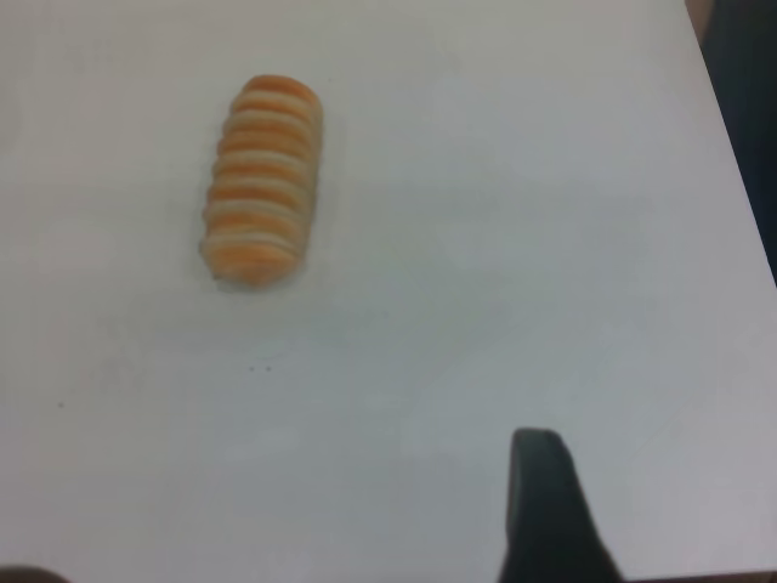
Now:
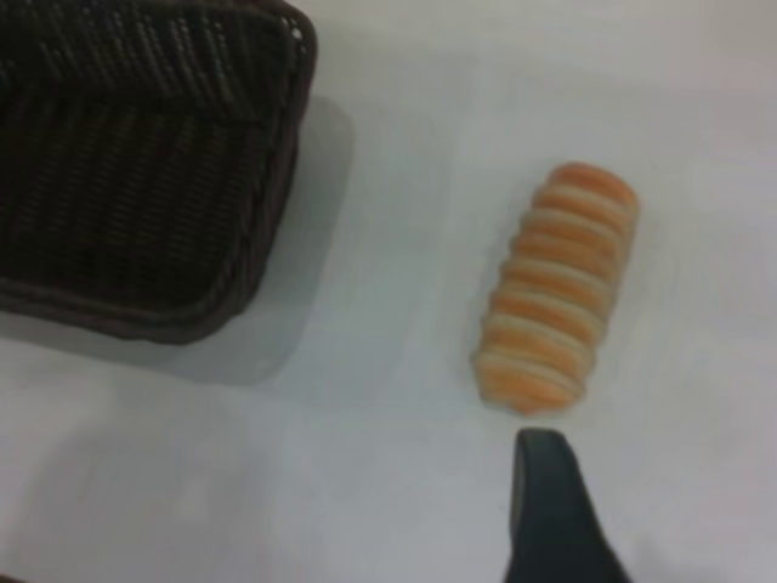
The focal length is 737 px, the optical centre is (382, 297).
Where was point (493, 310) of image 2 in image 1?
[211, 202]
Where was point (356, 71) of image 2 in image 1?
[52, 34]
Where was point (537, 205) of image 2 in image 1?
[235, 111]
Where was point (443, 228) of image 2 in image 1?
[160, 155]
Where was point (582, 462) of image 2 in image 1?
[314, 318]
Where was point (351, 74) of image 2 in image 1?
[48, 38]
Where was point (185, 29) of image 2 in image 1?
out of view
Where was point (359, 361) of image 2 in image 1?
[97, 279]
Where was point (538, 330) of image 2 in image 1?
[252, 206]
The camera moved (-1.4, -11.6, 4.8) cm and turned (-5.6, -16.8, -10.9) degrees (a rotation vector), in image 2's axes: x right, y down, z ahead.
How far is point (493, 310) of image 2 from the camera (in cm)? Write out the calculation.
Same point in image 1: (211, 202)
Lens distortion: small
Without the rotation = (211, 202) rotated by (5.6, 16.8, 10.9) degrees = (456, 120)
Disparity in y = 120 - 310 = -190 px
Pixels from centre = 120 - 297 = -177 px
Depth = (focal length * move down - pixels from centre * move ahead) / disparity = (737 * (-11.6) - (-177) * 4.8) / (-190) = (-8549.2 - (-849.6)) / (-190) = -7699.6 / (-190) = 40.5 cm
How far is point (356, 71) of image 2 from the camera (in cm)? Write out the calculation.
Same point in image 1: (52, 34)
Lens distortion: small
Without the rotation = (52, 34) rotated by (5.6, 16.8, 10.9) degrees = (337, -64)
Disparity in y = -64 - 71 = -135 px
Pixels from centre = -64 - 297 = -361 px
Depth = (focal length * move down - pixels from centre * move ahead) / disparity = (737 * (-11.6) - (-361) * 4.8) / (-135) = (-8549.2 - (-1732.8)) / (-135) = -6816.4 / (-135) = 50.5 cm
